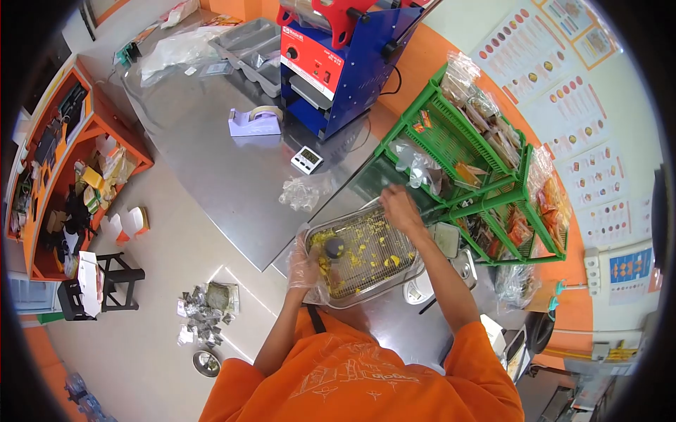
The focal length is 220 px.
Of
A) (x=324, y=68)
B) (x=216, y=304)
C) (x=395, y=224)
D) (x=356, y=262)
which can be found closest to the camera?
(x=324, y=68)

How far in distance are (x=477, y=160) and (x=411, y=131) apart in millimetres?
266

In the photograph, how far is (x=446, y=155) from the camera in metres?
0.538

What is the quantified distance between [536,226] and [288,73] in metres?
0.768

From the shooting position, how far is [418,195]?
2.290ft

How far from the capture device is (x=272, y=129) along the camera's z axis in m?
0.586

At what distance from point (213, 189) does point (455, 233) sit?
2.459ft

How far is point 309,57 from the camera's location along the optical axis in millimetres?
371

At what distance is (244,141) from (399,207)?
1.735ft

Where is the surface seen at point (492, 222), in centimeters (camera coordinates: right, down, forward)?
(42.1, 1.1, 48.6)

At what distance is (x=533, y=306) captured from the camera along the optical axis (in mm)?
626

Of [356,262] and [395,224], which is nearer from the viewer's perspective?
[395,224]

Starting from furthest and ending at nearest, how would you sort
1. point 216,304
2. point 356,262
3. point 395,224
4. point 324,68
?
1. point 216,304
2. point 356,262
3. point 395,224
4. point 324,68

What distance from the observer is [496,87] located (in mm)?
434

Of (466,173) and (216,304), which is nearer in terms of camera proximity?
(466,173)

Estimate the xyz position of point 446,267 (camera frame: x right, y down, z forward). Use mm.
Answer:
(226, 102, 405)

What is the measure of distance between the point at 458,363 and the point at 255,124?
74.4 centimetres

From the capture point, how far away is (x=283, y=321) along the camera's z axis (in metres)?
0.406

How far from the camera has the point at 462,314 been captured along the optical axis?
0.337m

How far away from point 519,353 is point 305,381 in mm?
1148

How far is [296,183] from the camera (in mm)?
564

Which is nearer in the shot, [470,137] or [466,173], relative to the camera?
[470,137]

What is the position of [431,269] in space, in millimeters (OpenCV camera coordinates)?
(199, 108, 424)
